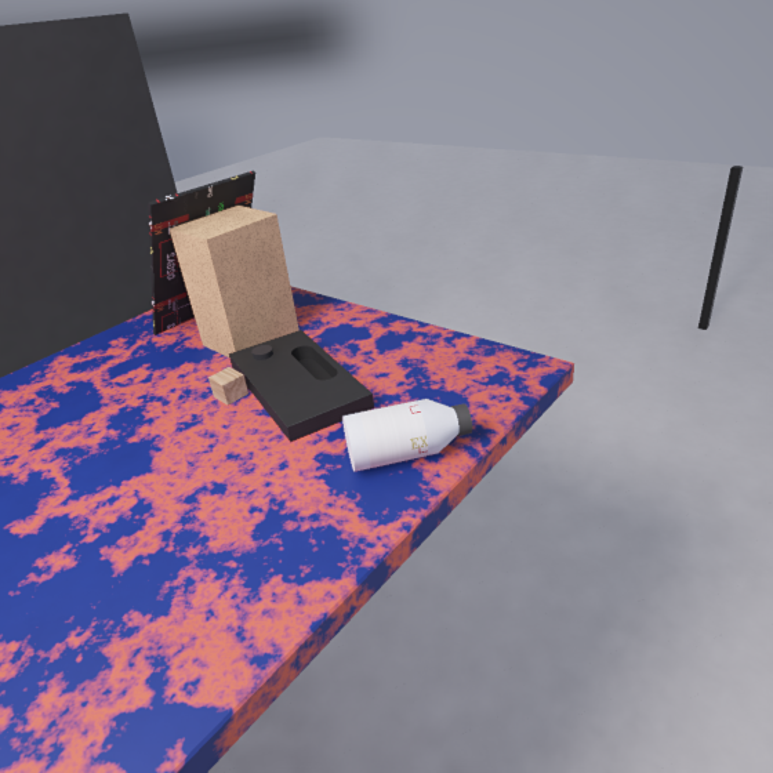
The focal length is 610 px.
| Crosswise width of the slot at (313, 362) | 2.9 cm |
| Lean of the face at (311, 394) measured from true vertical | 90° |
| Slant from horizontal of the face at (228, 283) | 90° |
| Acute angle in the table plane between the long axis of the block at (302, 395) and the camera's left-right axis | 60° |
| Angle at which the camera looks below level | 33° |
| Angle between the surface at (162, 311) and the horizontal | 62° |
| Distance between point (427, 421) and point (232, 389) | 25.8 cm |
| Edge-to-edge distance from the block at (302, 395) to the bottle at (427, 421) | 4.7 cm |
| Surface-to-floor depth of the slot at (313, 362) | 1.9 cm |
